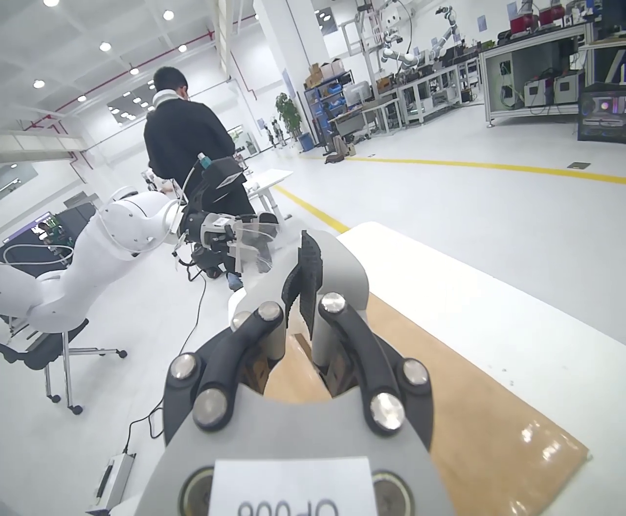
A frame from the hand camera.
Less than 1.1 ft between the lens and the white rounded worktop seen at (464, 283)? True or false?
=> false
Say the depth of the closed brown cardboard box seen at (464, 391). I need it in feet.
=> 0.6
How far does the camera sit from pixel (97, 143)? I need it in feet.
=> 19.7
How much farther off is pixel (55, 121) than pixel (425, 125)? I need it in feet.
=> 5.6
